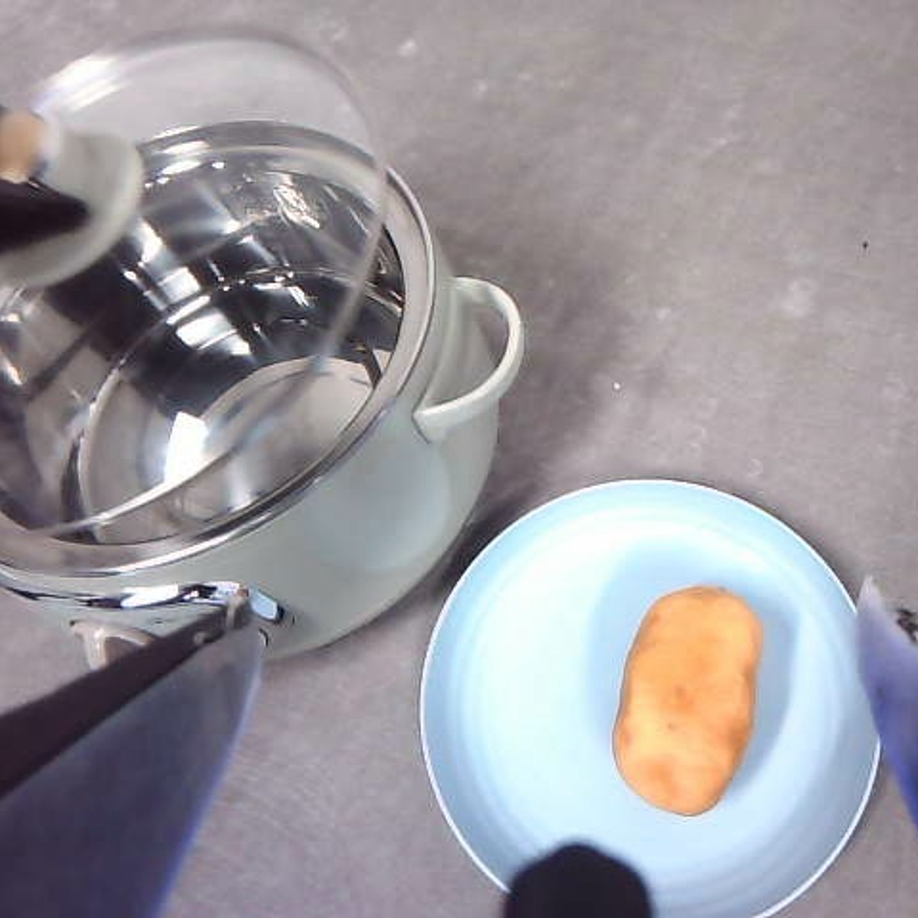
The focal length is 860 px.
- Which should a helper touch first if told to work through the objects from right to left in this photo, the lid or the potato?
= the potato
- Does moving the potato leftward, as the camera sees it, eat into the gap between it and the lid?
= yes
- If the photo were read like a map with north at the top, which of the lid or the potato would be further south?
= the potato
